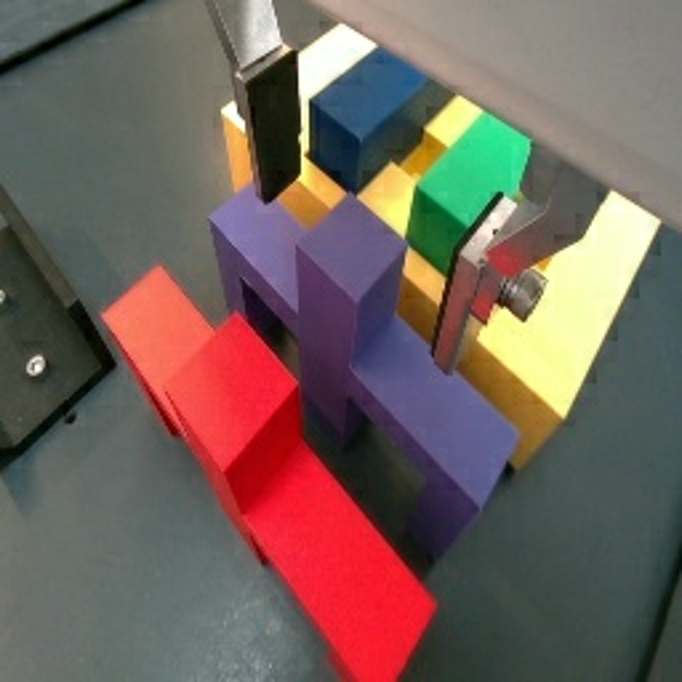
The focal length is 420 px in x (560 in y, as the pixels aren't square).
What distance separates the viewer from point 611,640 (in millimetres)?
192

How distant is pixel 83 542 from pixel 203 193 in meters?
0.188

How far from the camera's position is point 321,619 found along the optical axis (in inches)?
5.18

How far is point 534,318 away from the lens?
0.653ft

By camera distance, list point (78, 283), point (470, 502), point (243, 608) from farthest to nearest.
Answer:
point (78, 283) > point (243, 608) > point (470, 502)

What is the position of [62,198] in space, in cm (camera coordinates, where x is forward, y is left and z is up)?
(29.8, 19.6, 7.7)

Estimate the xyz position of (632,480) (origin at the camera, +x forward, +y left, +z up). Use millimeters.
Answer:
(225, -164, -58)

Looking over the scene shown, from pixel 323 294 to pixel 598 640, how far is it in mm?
177

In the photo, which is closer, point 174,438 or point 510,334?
point 510,334

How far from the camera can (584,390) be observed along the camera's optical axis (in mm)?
247

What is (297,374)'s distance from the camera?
245mm

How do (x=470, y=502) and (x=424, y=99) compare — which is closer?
(x=470, y=502)

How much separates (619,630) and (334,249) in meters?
0.190

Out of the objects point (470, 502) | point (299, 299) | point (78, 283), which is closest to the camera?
point (470, 502)

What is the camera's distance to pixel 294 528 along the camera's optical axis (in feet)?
0.468

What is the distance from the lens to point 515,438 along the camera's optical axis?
0.523 feet

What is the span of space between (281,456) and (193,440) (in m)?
0.031

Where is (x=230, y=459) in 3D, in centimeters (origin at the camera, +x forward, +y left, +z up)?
(11.8, 2.9, -2.5)

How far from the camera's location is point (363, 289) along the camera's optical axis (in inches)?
5.71

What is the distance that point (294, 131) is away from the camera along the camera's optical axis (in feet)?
0.486

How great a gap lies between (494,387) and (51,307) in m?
0.259

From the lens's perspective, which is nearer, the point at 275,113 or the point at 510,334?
the point at 275,113

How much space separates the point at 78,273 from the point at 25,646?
0.536 feet
